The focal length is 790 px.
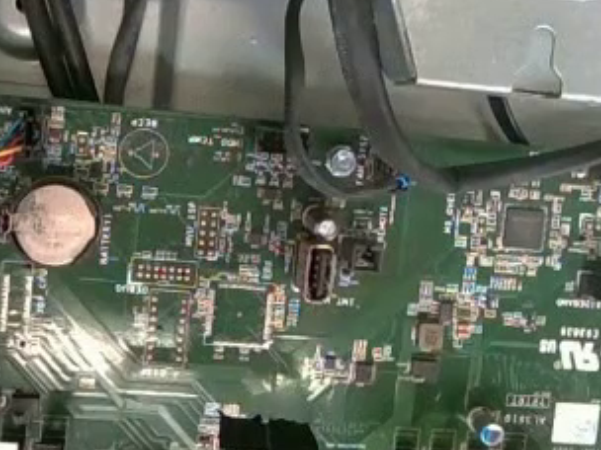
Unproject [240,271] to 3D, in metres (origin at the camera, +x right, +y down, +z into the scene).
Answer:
(-0.016, 0.012, 0.207)

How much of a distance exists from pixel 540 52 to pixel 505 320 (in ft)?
0.372

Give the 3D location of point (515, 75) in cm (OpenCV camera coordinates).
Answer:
(3.3, -2.3, 12.5)

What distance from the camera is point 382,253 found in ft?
0.699

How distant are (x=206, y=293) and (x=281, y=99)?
57 mm

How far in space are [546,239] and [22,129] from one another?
0.142 meters

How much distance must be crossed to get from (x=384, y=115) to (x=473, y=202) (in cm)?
8.3

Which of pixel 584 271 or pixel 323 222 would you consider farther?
pixel 584 271

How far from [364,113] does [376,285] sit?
3.25 inches

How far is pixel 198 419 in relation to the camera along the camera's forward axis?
211 millimetres

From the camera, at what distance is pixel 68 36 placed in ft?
0.649

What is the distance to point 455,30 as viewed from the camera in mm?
121

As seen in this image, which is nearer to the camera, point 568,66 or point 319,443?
point 568,66

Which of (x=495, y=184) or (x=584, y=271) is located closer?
(x=495, y=184)

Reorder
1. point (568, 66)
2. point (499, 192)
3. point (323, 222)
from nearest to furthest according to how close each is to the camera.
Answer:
point (568, 66) < point (323, 222) < point (499, 192)

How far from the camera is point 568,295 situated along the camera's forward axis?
22.7cm

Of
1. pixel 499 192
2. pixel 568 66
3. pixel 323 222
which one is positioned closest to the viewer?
pixel 568 66

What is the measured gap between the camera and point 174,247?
0.665ft

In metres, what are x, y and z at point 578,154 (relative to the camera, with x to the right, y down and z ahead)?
(0.071, -0.019, 0.210)

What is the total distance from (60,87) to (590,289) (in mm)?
153

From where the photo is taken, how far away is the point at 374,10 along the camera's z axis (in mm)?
128

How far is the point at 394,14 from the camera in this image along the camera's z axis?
12.1cm

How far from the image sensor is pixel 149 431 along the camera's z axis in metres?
0.209
